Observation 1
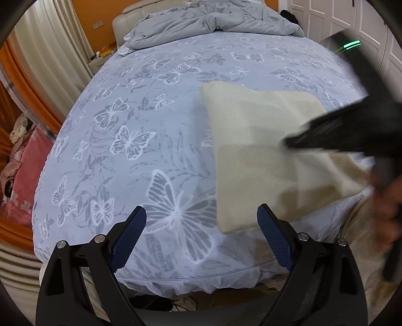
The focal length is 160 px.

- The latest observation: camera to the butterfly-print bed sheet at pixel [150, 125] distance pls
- 33.7cm
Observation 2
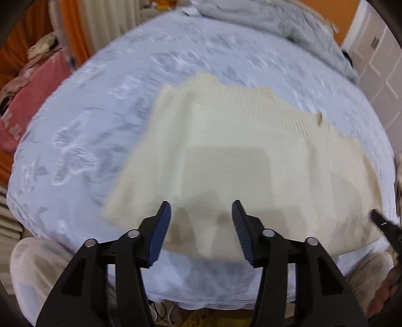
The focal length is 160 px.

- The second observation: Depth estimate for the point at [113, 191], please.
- 16.6cm
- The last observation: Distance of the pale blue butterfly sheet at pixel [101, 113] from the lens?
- 21.9cm
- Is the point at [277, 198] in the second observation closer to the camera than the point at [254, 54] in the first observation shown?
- yes
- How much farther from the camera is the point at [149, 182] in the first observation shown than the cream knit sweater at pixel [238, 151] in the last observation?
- 6.5cm
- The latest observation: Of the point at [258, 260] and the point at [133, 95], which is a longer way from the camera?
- the point at [133, 95]
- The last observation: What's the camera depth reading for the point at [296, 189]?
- 18.1cm
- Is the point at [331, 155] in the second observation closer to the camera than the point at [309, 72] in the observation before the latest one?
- yes
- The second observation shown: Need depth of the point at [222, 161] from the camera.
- 19.0cm
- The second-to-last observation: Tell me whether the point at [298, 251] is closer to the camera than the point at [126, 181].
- yes
